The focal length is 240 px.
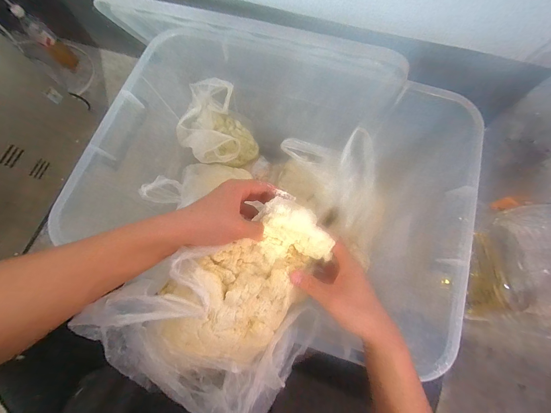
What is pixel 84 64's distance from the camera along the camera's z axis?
39.39 inches

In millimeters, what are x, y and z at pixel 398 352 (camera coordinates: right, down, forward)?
(146, 174, 287)

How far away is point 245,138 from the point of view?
2.306 feet

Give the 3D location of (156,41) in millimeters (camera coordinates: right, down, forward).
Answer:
(-251, -346, 506)

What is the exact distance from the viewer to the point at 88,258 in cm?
24.0

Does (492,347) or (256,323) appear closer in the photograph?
(256,323)

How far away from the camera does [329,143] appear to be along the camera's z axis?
0.675 meters

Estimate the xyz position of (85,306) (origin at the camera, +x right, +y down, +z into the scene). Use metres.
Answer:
(-0.205, 0.108, 0.260)

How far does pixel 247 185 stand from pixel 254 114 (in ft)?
1.366

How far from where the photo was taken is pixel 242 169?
0.738 metres

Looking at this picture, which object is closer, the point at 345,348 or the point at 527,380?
the point at 345,348

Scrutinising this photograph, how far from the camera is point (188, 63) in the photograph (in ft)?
1.897

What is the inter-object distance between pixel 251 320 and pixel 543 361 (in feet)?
2.906

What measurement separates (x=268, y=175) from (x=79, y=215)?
1.488 feet

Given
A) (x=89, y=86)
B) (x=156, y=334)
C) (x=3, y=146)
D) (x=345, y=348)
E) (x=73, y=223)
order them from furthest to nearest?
(x=89, y=86) → (x=3, y=146) → (x=73, y=223) → (x=345, y=348) → (x=156, y=334)

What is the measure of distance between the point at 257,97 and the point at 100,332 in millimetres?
562

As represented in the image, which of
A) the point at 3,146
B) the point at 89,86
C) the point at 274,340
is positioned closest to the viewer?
the point at 274,340

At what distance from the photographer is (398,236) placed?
0.569m

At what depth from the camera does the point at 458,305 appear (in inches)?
14.24

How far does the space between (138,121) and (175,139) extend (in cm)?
11.8

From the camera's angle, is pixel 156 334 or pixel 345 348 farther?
pixel 345 348

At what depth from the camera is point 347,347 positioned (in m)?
0.367

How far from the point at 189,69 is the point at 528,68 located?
30.74 inches
